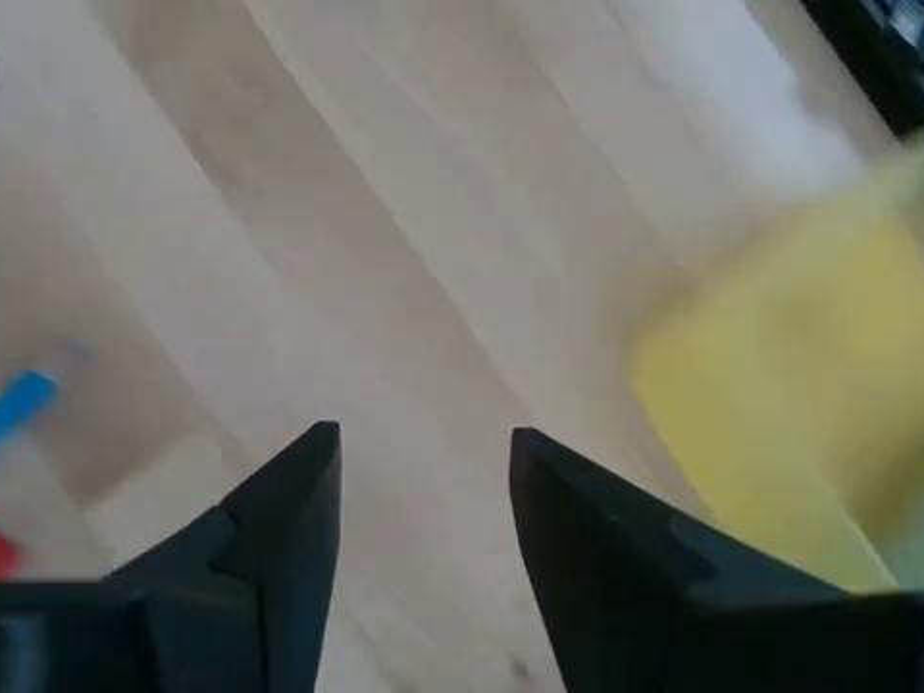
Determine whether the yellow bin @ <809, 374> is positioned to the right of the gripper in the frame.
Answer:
yes
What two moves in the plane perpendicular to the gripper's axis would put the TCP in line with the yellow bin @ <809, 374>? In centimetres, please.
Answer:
right: 17.2 and down: 4.8
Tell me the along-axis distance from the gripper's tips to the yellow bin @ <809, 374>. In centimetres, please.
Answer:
14.3
